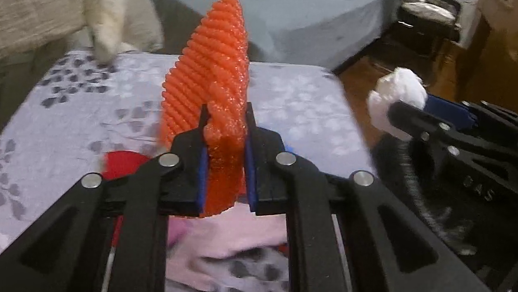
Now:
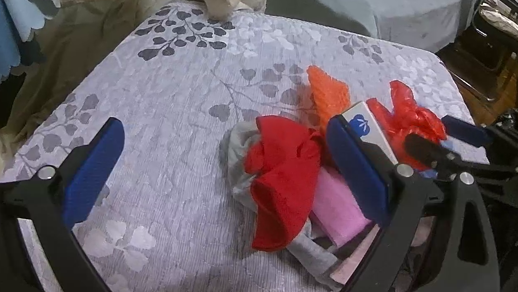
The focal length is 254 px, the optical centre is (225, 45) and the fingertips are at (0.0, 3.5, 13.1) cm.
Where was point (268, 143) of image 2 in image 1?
[111, 173]
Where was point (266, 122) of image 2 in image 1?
[112, 155]
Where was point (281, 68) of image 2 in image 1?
[149, 105]
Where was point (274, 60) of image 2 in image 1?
[145, 98]
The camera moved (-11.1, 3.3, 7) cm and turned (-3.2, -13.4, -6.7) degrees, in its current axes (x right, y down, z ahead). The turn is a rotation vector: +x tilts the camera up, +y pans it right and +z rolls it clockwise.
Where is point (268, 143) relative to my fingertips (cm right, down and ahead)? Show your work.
In image 1: (111, 173)
Lens distortion: too large to triangulate
Depth by eye ≈ 17.9 cm
Right of the camera ≈ 3.3 cm
Down from the camera ≈ 7.4 cm
Offset = (right, down, depth) - fingertips = (3.3, 7.4, 17.9) - (0.0, 3.5, 13.1) = (3.3, 3.9, 4.8) cm
Between the fingers? no
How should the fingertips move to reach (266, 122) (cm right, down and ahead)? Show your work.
In image 1: (112, 155)
Lens distortion: too large to triangulate
Depth by eye ≈ 19.3 cm
Right of the camera ≈ 3.3 cm
Down from the camera ≈ 6.1 cm
Offset = (right, down, depth) - fingertips = (3.3, 6.1, 19.3) - (0.0, 3.5, 13.1) = (3.3, 2.6, 6.2) cm
Between the fingers? no
